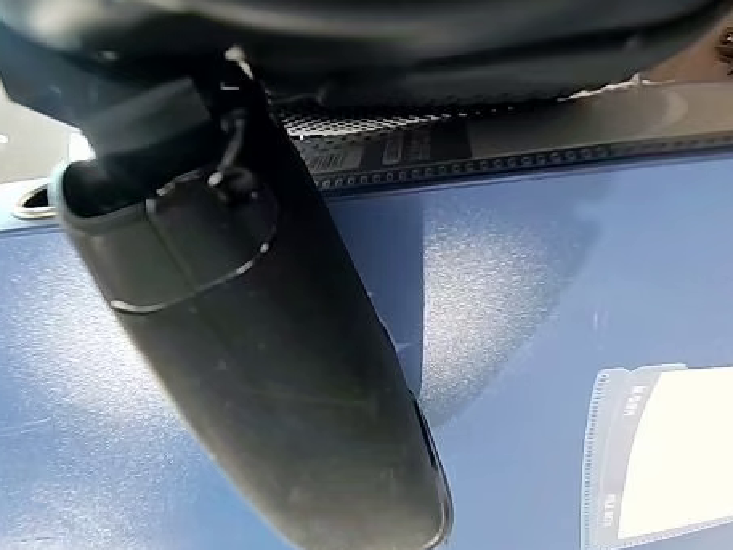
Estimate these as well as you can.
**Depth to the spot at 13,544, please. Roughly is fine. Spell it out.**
One hundred twenty-eight millimetres

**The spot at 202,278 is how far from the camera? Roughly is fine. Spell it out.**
Sixty-two millimetres

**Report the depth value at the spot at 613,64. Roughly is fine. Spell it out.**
Seventy-three millimetres

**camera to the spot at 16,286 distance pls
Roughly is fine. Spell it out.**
Ninety-five millimetres

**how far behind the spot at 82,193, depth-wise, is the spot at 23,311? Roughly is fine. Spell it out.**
Thirty-seven millimetres

